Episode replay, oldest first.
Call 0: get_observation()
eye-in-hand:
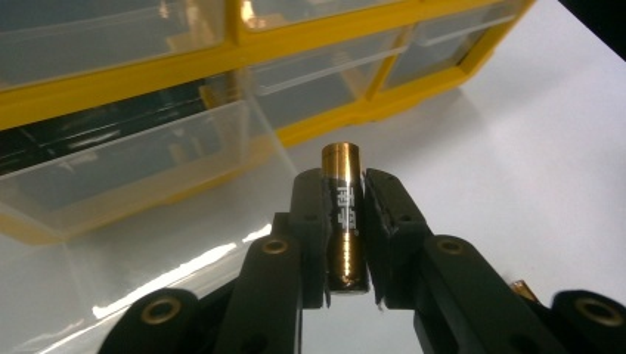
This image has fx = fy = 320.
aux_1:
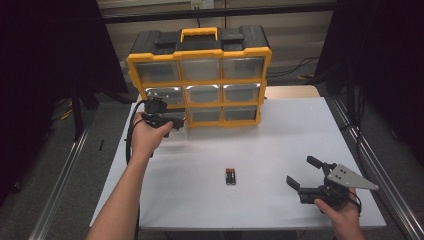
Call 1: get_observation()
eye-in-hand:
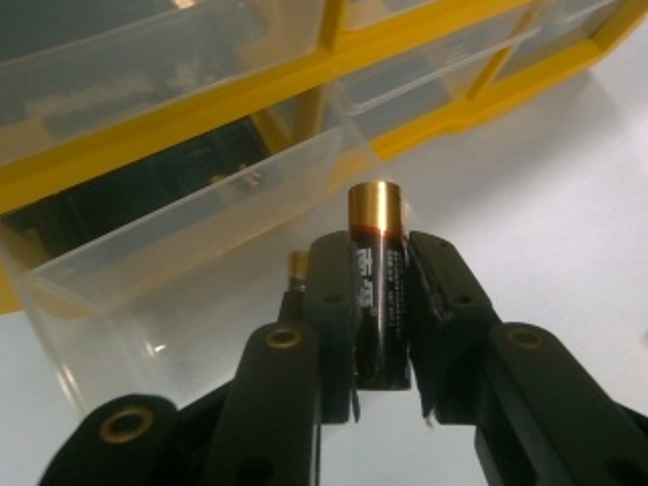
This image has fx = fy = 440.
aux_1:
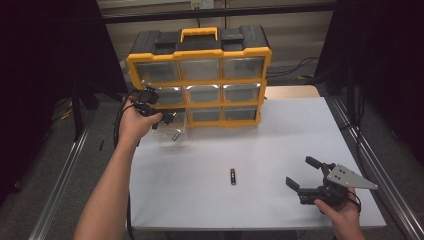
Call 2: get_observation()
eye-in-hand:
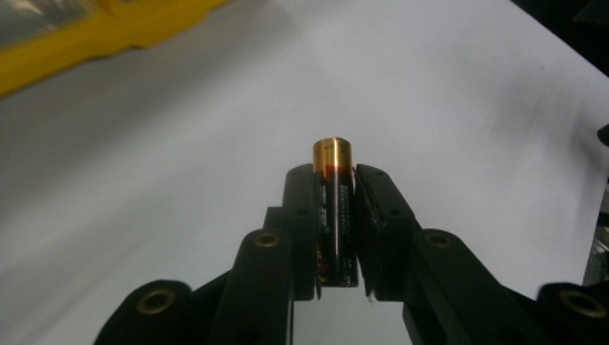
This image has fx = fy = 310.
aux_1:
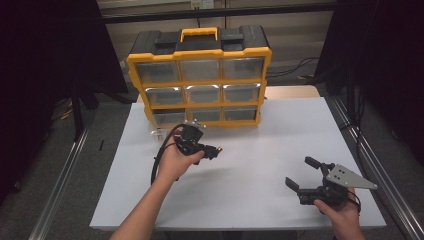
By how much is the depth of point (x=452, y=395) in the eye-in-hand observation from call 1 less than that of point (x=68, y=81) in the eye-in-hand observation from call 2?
108 millimetres

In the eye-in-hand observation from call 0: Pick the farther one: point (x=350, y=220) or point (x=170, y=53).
point (x=170, y=53)

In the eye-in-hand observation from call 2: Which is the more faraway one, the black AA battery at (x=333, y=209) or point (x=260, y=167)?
point (x=260, y=167)

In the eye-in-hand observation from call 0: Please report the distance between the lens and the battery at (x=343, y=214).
93 millimetres

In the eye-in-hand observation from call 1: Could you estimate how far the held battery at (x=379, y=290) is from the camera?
90 millimetres

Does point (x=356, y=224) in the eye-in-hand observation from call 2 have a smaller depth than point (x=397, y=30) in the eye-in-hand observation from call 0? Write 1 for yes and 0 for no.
1

